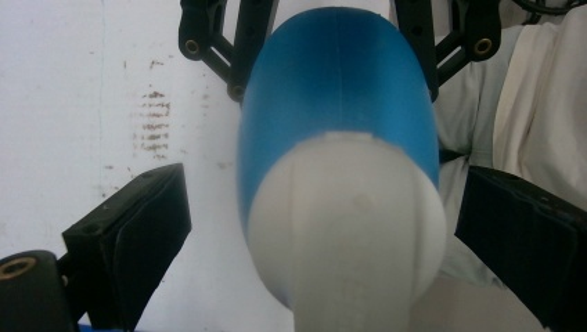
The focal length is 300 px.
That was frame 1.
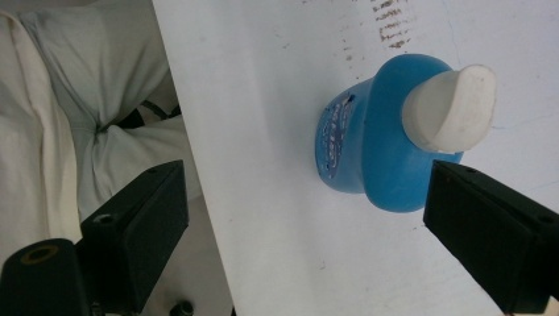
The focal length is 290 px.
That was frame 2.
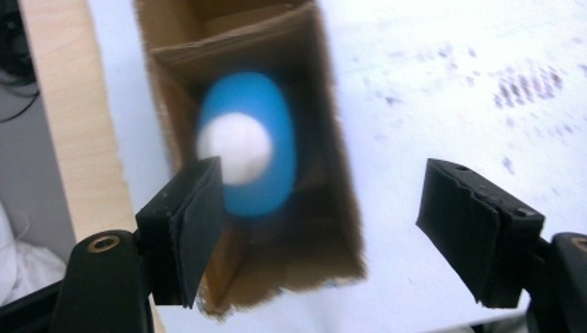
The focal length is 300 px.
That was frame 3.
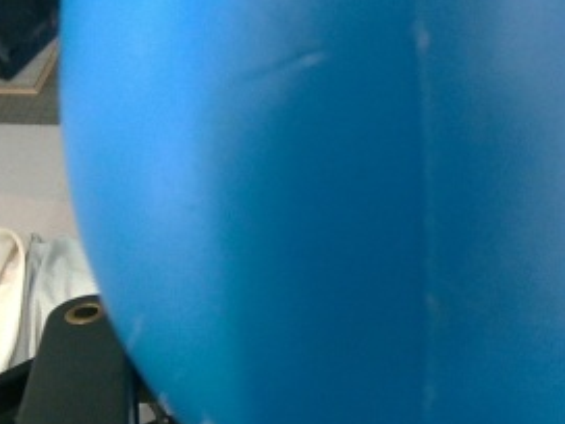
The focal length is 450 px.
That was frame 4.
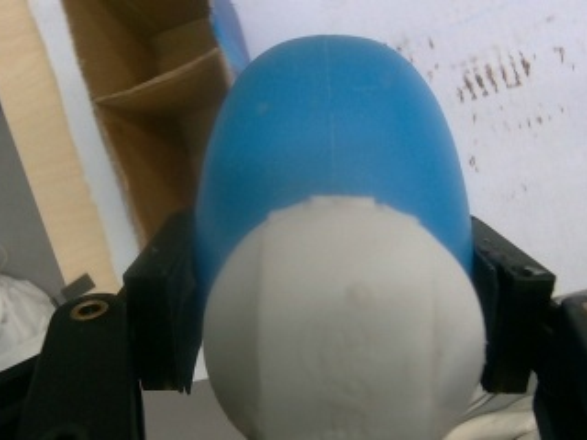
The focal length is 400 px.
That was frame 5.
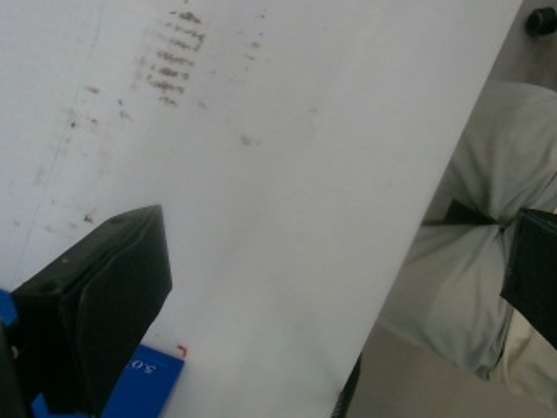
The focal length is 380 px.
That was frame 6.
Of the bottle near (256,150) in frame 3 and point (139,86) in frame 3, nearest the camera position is the bottle near (256,150) in frame 3.
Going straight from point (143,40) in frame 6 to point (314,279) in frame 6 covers 23.6 centimetres.
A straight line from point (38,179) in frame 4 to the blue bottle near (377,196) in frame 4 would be 131.1 centimetres long.
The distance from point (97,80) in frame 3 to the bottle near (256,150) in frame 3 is 30.9 centimetres.
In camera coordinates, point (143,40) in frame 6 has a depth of 30.1 centimetres.
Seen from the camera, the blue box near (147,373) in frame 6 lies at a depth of 30.1 centimetres.
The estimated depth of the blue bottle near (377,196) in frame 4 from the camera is 5.1 centimetres.
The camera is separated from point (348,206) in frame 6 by 31.6 centimetres.
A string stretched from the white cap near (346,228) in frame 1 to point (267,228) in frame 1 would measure 1.6 centimetres.
